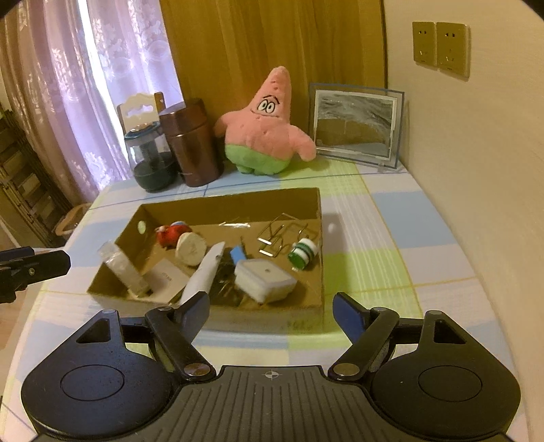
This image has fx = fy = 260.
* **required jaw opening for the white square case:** 7 cm
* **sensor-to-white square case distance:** 28 cm
